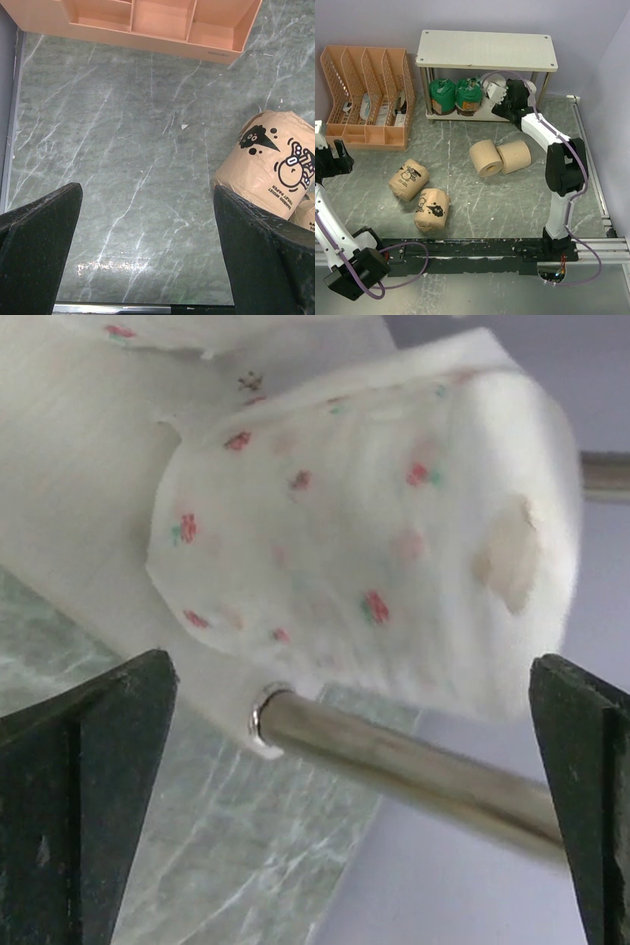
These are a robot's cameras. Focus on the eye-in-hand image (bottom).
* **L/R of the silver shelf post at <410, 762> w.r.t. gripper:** Right
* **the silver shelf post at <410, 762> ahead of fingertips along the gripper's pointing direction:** 1.1 centimeters
